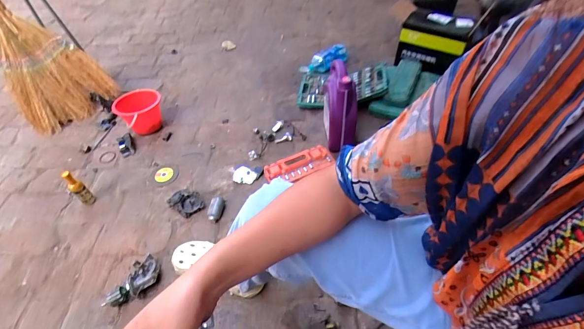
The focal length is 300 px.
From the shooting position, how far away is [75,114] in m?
1.250

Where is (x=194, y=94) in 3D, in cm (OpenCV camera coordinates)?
(-42.3, -30.2, 130.9)

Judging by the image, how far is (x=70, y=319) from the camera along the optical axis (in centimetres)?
78.1

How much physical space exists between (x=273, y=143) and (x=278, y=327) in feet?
2.057

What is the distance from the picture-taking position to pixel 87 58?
1.172 m

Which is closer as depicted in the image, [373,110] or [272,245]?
[272,245]

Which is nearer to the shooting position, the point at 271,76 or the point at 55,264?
the point at 55,264

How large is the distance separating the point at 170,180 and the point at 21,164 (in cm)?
58.1

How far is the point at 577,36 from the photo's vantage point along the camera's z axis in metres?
0.195

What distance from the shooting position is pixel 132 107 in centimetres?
111.8

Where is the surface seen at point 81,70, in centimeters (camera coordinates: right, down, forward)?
(-83.0, -37.2, 119.2)

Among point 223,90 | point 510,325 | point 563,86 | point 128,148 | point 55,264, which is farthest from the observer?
point 223,90

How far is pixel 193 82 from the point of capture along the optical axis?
135.4 centimetres

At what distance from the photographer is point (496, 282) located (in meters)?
0.288

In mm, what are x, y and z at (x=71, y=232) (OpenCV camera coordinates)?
(-691, 214, 948)

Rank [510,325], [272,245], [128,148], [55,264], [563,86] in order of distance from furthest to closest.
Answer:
1. [128,148]
2. [55,264]
3. [272,245]
4. [510,325]
5. [563,86]

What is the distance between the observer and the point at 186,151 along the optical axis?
111.9cm

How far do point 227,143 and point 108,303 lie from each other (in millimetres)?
603

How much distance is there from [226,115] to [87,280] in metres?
0.701

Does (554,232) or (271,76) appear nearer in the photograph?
(554,232)

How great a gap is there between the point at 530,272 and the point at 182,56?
62.07 inches

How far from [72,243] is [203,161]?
1.520ft

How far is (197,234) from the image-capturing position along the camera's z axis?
36.14 inches
